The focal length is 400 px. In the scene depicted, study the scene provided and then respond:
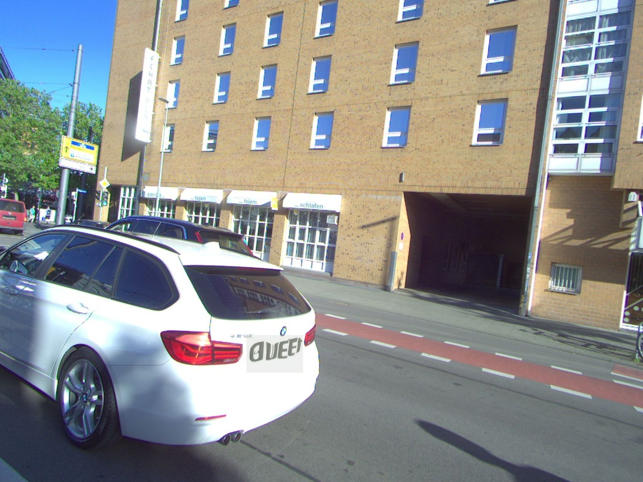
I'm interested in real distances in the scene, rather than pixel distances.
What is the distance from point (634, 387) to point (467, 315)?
6505mm

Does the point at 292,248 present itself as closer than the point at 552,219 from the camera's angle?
No

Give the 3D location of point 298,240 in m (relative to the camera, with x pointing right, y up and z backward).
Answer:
(-1.20, 0.01, -20.37)

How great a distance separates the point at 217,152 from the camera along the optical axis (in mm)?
23333

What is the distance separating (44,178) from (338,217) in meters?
48.3

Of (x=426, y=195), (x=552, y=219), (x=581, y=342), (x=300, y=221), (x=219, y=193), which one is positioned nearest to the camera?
(x=581, y=342)

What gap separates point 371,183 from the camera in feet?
60.2

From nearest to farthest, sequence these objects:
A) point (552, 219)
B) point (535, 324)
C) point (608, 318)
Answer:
point (535, 324) → point (608, 318) → point (552, 219)

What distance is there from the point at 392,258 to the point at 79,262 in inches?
601

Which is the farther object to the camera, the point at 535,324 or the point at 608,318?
the point at 608,318

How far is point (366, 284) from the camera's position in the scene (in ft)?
59.3

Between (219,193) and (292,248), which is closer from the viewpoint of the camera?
(292,248)

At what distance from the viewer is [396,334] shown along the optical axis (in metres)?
8.68

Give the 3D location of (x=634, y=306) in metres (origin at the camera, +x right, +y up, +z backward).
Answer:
(10.91, -2.20, -14.08)

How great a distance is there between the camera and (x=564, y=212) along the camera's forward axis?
15121 millimetres

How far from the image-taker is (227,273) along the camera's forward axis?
2658 mm

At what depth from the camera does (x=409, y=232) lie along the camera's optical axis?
1877cm

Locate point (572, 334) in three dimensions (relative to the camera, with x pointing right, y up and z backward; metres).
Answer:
(7.67, -2.76, -12.32)

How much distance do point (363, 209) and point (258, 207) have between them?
6.34 meters

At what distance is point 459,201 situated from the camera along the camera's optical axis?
61.9ft

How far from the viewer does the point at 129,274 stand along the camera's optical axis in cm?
274

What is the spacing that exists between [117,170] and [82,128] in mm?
48106

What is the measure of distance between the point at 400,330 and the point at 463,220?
1936 cm
